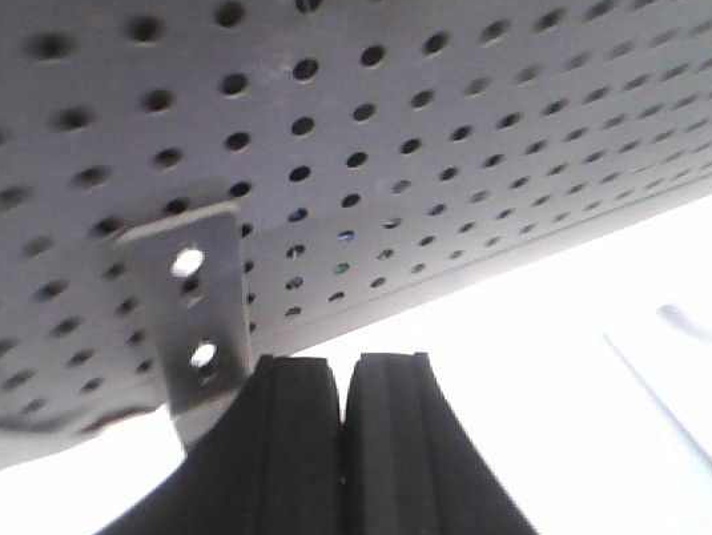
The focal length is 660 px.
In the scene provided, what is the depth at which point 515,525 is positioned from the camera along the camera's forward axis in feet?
0.24

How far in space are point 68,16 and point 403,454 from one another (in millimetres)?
93

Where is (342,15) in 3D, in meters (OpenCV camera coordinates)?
(-0.003, -0.054, 0.138)

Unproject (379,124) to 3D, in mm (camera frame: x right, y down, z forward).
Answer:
(6, -37, 169)

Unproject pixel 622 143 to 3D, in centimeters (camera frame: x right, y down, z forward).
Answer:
(9.4, -4.4, 23.3)

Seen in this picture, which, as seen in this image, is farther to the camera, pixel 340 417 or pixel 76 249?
pixel 76 249

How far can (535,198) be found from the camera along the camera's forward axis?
0.771 feet

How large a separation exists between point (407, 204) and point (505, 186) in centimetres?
3.9

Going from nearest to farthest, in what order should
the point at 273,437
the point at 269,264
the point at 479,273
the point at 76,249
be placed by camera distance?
1. the point at 273,437
2. the point at 76,249
3. the point at 269,264
4. the point at 479,273

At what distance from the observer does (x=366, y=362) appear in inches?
4.11

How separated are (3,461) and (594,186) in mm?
221

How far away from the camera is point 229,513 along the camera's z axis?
0.234ft

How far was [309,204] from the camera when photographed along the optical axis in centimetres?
18.1

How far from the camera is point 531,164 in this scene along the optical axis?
217mm

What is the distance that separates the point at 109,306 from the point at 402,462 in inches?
4.63

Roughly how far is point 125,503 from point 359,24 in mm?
172

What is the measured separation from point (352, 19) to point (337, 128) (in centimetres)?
3.0

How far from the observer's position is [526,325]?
10.65 inches

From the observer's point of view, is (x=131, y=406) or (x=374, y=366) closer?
(x=374, y=366)

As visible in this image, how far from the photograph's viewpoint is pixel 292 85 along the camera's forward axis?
14.7 cm

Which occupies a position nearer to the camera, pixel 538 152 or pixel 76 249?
pixel 76 249

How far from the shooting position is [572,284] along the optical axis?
28.1 centimetres

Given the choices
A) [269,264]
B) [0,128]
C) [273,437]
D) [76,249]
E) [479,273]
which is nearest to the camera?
[273,437]
